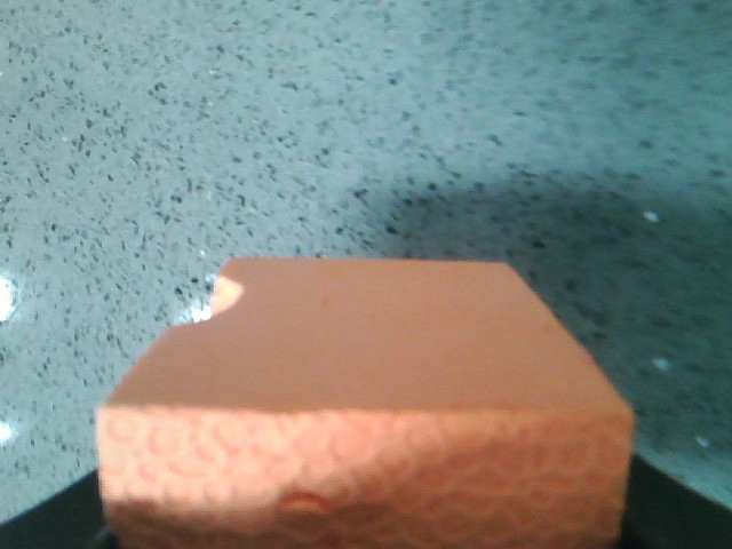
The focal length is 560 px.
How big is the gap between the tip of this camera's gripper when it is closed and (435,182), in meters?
0.073

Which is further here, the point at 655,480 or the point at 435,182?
the point at 435,182

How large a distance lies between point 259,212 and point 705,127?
0.410 feet

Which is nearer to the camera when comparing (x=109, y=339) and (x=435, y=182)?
(x=435, y=182)

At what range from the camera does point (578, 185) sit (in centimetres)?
15.3

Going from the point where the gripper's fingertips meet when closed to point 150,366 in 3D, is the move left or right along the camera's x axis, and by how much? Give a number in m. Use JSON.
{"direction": "left", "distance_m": 0.030}

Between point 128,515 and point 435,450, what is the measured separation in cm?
3.5

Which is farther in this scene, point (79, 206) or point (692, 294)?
point (79, 206)

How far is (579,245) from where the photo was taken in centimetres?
15.4

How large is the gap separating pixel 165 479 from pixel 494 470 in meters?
0.037

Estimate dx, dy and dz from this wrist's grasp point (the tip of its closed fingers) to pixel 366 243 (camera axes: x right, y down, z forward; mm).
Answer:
(-2, -37, 51)

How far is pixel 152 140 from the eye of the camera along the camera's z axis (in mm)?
181

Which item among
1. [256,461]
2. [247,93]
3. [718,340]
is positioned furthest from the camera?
[247,93]

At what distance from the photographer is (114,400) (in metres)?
0.064

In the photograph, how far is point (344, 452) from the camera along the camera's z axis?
0.063 metres

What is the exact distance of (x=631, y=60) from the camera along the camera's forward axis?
5.84 inches

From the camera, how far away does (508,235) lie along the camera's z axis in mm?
158

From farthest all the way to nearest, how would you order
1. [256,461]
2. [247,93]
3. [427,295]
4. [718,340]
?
[247,93], [718,340], [427,295], [256,461]

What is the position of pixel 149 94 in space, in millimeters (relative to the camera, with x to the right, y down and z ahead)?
(-68, -53, 180)

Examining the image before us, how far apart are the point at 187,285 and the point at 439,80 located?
0.100 m

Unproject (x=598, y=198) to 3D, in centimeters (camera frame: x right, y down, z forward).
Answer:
(6.4, -1.7, 15.3)

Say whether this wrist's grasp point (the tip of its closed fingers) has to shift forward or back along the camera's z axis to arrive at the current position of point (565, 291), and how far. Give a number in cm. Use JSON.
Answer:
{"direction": "forward", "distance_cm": 4.0}

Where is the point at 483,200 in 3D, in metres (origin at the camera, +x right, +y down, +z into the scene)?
(0.034, -0.017, 0.159)

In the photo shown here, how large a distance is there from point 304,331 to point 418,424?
0.024 metres

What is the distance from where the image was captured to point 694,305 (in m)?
0.149

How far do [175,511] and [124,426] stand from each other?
11 millimetres

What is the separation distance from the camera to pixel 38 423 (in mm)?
199
